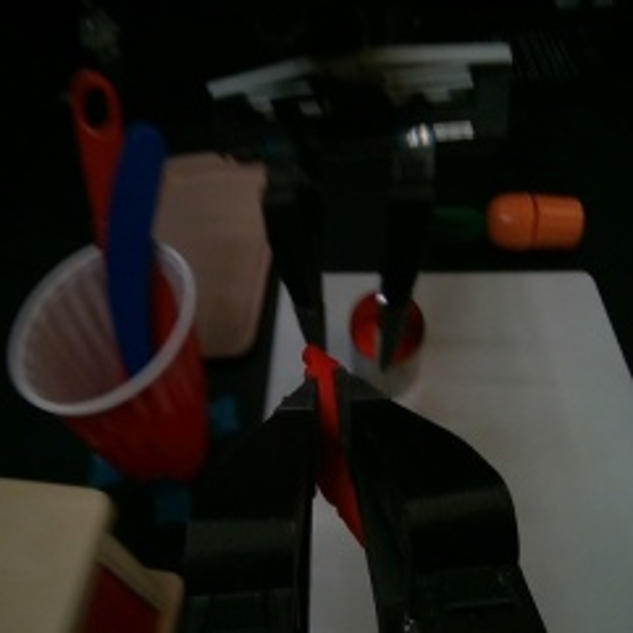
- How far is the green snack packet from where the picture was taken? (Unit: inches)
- not in this picture
- Where in the image do you see a red plastic cup, and how far from the camera (in inches)?
- x=114, y=369, 10.6 inches
- Which one is closer up, the surface at x=90, y=164 or the surface at x=513, y=408?
- the surface at x=90, y=164
